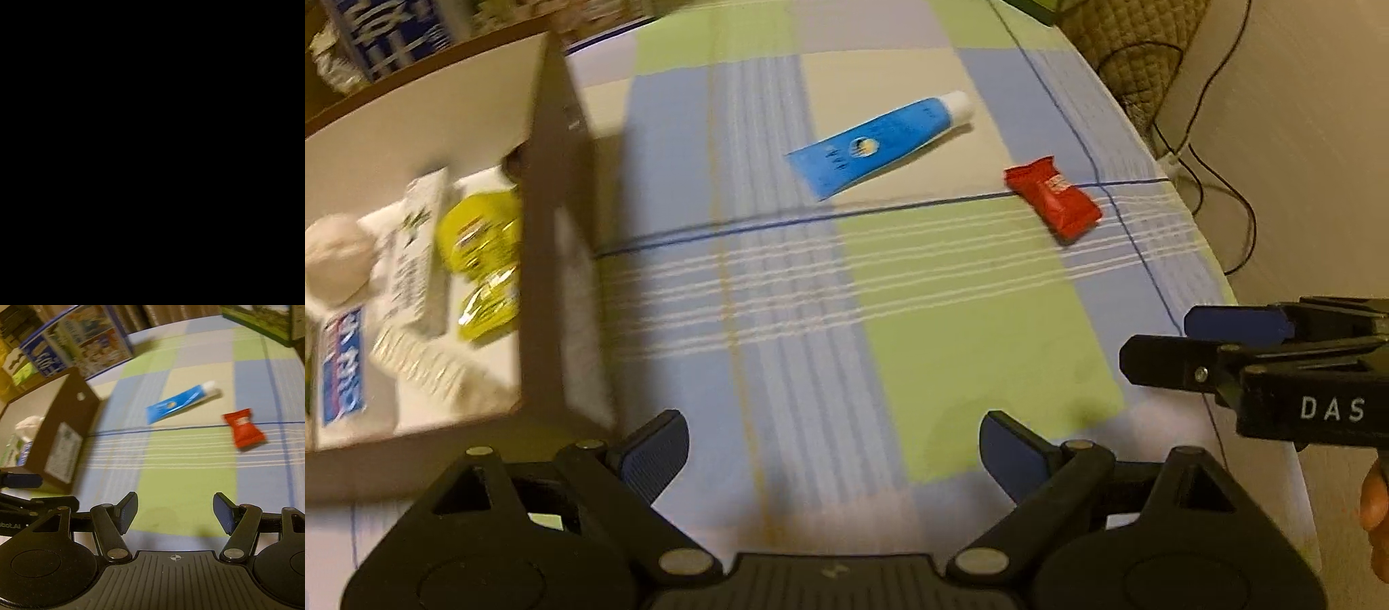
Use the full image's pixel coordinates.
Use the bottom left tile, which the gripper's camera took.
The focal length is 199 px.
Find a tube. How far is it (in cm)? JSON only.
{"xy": [181, 401], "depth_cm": 35.6}
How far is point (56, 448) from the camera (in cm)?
31.3
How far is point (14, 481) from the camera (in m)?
0.187
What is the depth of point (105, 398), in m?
0.461
